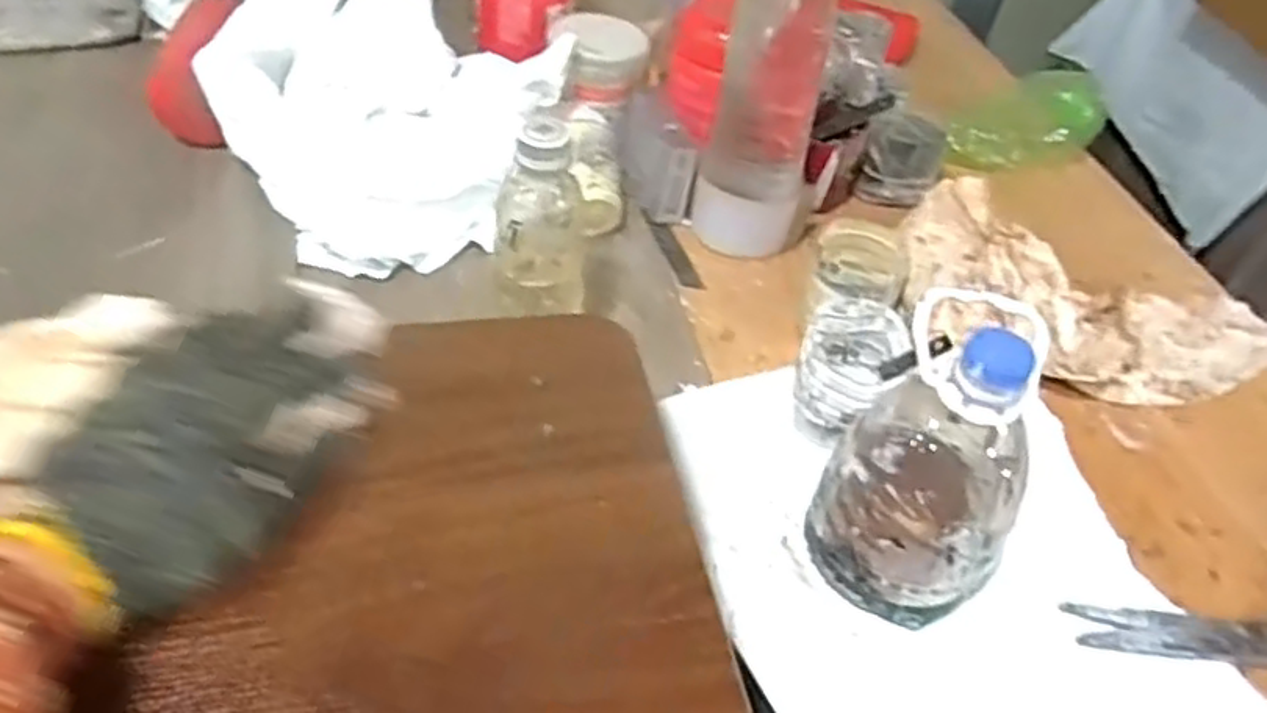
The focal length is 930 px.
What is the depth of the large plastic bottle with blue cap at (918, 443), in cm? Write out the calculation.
Endpoints: (1004, 296), (870, 613)
Real size ≈ 17.9 cm
Apparent size = √((1004 − 870)² + (613 − 296)²) = 344 px
Depth = focal length × real size / apparent size = 930 × 17.9 / 344 = 48.4 cm
